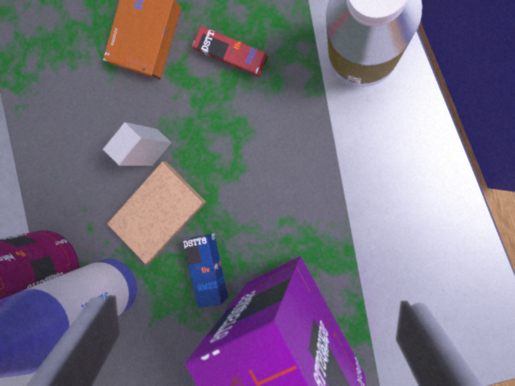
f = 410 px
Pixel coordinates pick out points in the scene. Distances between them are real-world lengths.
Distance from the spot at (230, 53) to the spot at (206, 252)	15.6 cm
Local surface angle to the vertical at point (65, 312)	1°
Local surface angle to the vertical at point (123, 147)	90°
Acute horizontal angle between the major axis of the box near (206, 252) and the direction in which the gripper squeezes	77°
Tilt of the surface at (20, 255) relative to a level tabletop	90°
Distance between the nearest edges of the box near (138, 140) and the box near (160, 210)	0.7 cm
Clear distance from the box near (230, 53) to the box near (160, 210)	9.3 cm
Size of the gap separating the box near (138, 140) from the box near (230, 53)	7.2 cm
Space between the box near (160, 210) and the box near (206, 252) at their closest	1.1 cm
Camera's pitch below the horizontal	79°
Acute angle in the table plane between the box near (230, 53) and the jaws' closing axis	23°
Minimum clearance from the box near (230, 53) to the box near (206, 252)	13.1 cm
